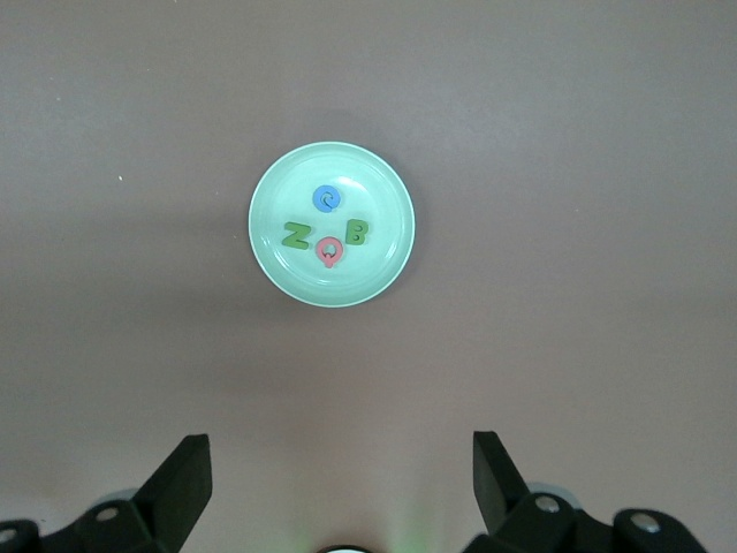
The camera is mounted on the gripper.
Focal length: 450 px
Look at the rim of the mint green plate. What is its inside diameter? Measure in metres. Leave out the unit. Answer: 0.187
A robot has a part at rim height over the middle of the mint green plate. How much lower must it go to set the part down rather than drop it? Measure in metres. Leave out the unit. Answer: 0.019
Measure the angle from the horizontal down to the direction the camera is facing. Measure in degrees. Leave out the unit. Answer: 76
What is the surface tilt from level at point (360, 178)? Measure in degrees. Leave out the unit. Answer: 6
